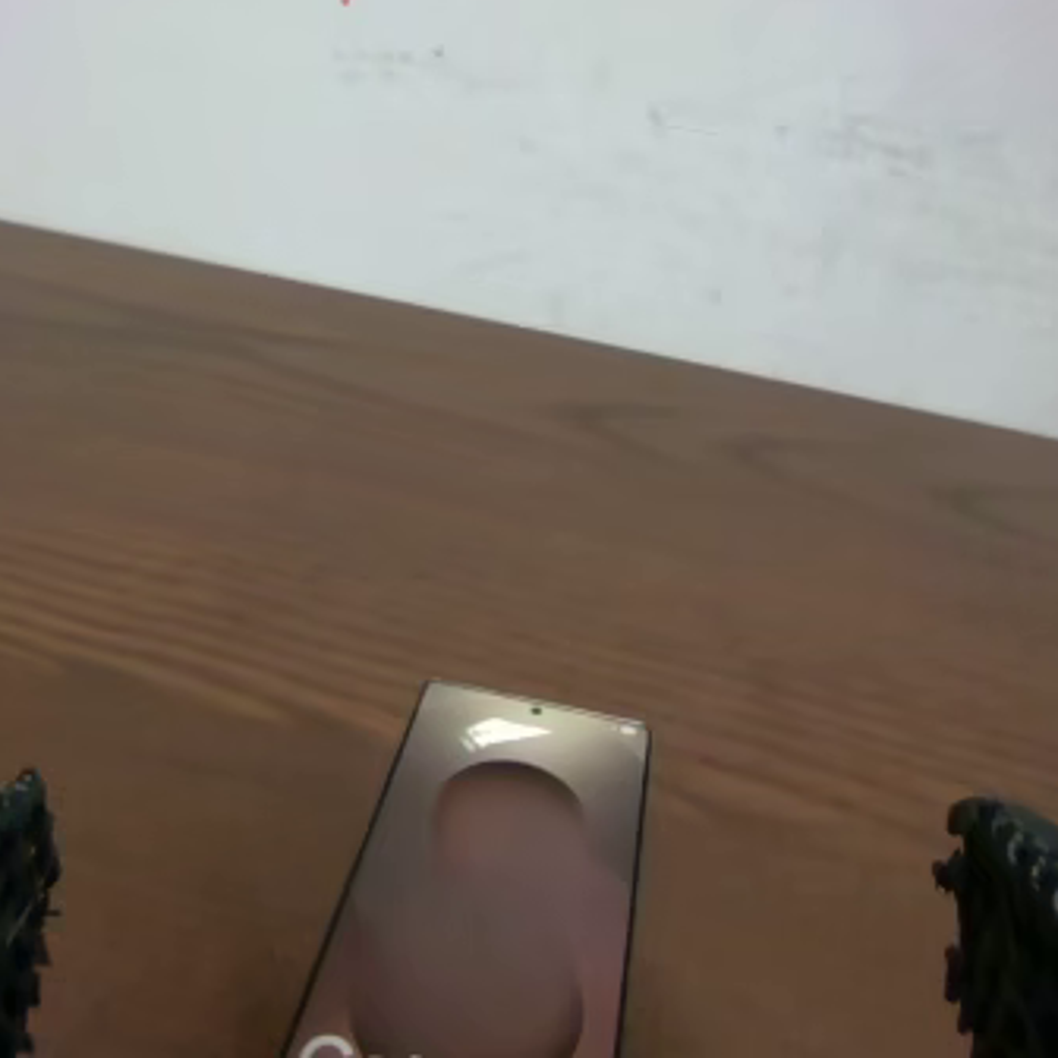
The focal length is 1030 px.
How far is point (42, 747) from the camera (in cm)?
29.9
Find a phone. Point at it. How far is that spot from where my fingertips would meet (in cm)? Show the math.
Where the fingertips would meet: pixel (517, 854), depth ≈ 9.5 cm
Phone: pixel (473, 958), depth ≈ 26.5 cm
Ahead = object depth − fingertip depth = 26.5 − 9.5 = 17.0 cm
Right of the fingertips ≈ -1.3 cm
Down from the fingertips ≈ 8.7 cm
Total distance = √(ahead² + right² + down²) = √(17.0² + (-1.3)² + 8.7²) = 19.1 cm
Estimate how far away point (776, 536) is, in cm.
46.3
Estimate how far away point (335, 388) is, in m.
0.515
